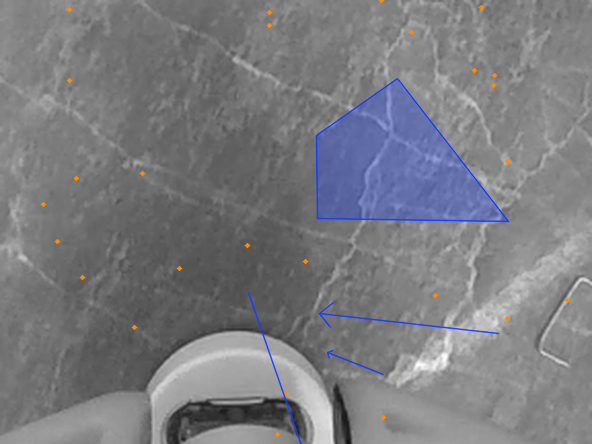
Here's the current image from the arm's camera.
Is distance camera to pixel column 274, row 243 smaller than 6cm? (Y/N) N
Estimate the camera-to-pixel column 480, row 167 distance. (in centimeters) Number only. 11.6
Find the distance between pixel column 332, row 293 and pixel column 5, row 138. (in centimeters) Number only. 5.0
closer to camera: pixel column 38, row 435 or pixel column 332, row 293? pixel column 38, row 435
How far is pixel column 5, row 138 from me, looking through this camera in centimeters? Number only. 10.7
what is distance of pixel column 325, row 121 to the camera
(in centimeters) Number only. 11.2
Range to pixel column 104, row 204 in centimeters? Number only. 11.1
